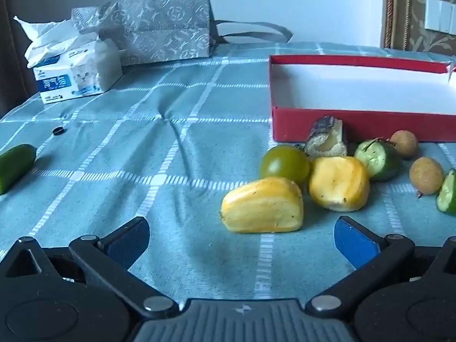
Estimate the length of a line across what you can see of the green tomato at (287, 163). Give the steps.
Physical size ~ 3.5 cm
Opposite edges: (262, 158), (310, 169)
Apparent size = sqrt((310 - 262)**2 + (169 - 158)**2) = 49 px
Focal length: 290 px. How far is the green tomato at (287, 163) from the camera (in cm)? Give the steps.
Depth = focal length * physical size / apparent size = 290 * 3.5 / 49 = 20.7 cm
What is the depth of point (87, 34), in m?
0.384
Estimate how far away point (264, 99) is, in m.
0.347
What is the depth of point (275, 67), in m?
0.400
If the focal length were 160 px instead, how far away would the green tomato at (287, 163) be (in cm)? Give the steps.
Depth = focal length * physical size / apparent size = 160 * 3.5 / 49 = 11.4 cm
